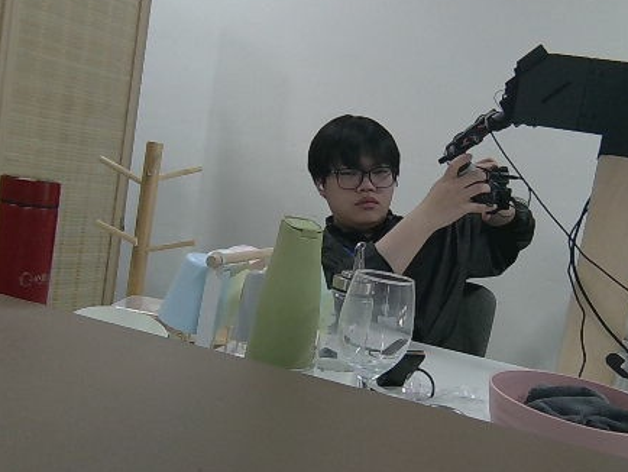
Looking at this photo, what's the depth of pixel column 194, row 451? (in millimeters) -> 426 mm
Which one is more distant from the lens: pixel column 599, row 264 or pixel column 321, row 13? -> pixel column 321, row 13
How far does pixel column 363, row 422 sit from pixel column 194, row 451? (in millimeters) -> 148 mm
Which lies at a shorter distance from the camera: pixel column 620, row 352 or pixel column 363, row 422? -> pixel column 363, row 422
Pixel column 446, row 288 vs pixel column 57, row 346, which is nearer the lens? -> pixel column 57, row 346
Please determine how far apart pixel column 57, row 346 and pixel column 321, row 13 are. (in millimeters) -> 2180 mm
Could you tell me how far apart pixel column 446, row 288 and pixel column 620, row 352 really are? (in millimeters) -> 405 mm
